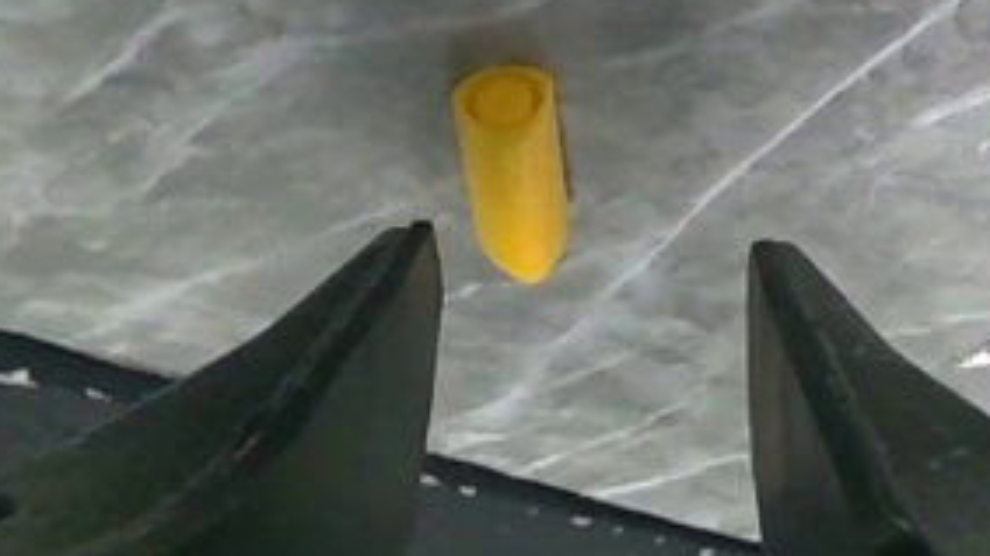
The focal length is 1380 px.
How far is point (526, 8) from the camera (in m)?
0.162
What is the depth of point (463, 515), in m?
0.257
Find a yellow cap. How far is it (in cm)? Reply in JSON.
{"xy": [515, 169], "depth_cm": 17.1}
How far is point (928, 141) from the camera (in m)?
0.203
